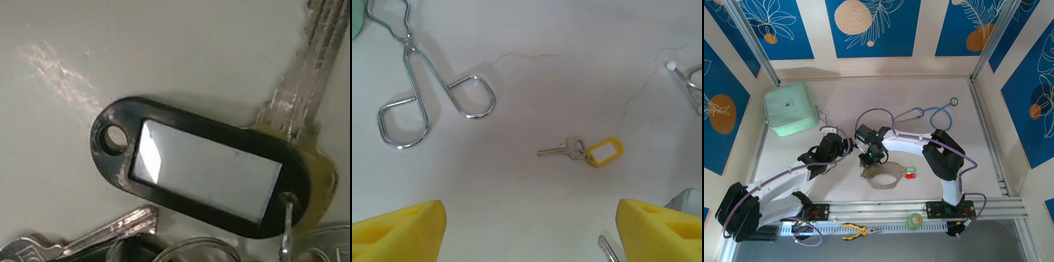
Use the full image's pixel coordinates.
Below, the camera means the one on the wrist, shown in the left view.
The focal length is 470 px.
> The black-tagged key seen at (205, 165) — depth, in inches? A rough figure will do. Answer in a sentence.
From the lens, the black-tagged key seen at (205, 165) is about 4 inches away.
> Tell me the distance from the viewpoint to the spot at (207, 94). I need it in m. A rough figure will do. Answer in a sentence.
Relative to the camera, the spot at (207, 94) sits at a depth of 0.10 meters.
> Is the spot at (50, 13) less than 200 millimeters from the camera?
yes
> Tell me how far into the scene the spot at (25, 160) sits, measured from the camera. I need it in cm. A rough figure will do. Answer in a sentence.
From the lens, the spot at (25, 160) is about 12 centimeters away.
